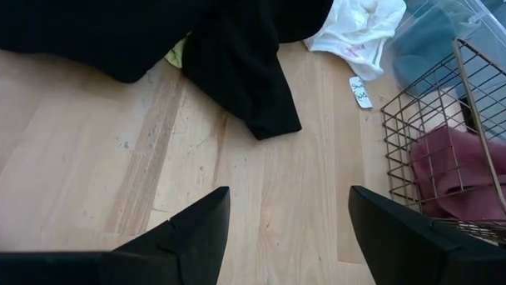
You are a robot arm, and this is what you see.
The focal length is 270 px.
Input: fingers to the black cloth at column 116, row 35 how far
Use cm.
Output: The black cloth at column 116, row 35 lies roughly 17.0cm from the fingertips.
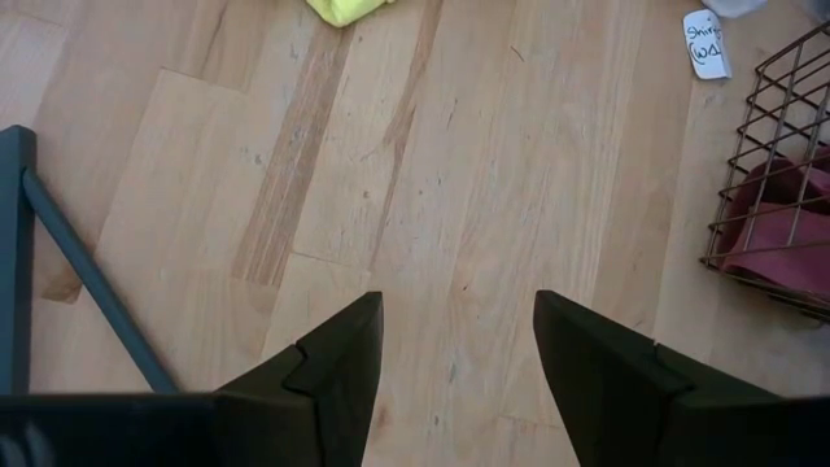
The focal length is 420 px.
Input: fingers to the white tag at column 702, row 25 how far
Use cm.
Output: The white tag at column 702, row 25 lies roughly 32.3cm from the fingertips.
